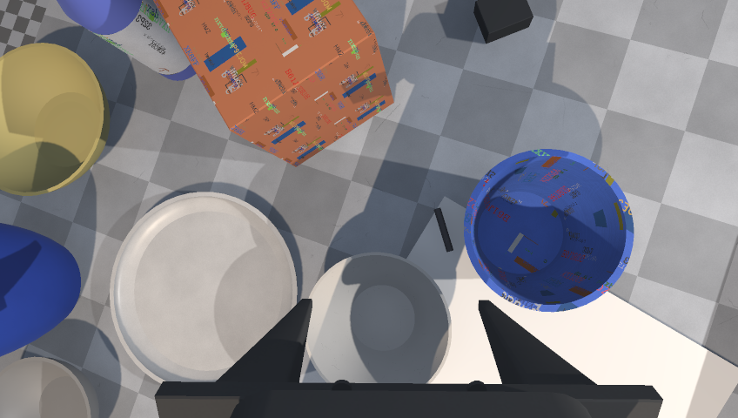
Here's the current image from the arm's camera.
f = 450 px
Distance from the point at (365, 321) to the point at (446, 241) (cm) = 9
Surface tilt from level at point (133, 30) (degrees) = 90
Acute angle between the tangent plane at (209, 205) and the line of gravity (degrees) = 67
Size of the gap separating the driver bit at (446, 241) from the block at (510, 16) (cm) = 14
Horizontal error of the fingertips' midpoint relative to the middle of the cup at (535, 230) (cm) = 9
